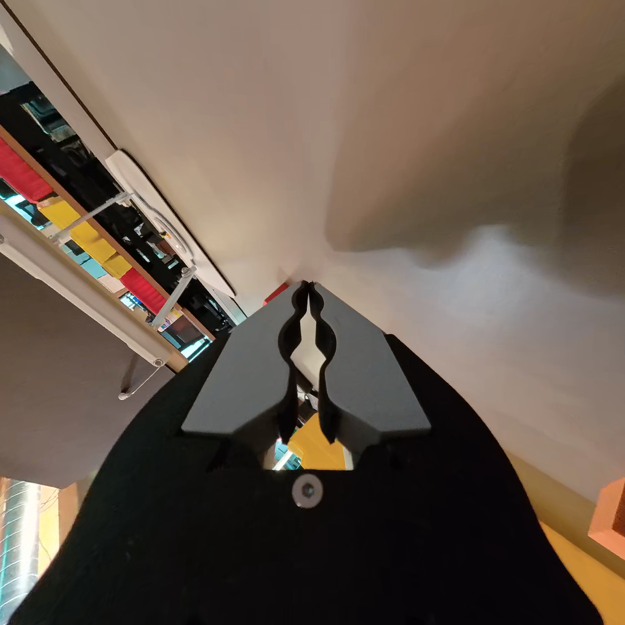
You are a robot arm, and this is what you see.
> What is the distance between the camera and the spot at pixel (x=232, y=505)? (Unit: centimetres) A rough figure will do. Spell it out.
five centimetres
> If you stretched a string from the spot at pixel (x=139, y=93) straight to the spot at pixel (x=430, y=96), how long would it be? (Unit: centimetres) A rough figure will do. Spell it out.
twenty centimetres
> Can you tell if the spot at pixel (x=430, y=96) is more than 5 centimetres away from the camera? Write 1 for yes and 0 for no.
1
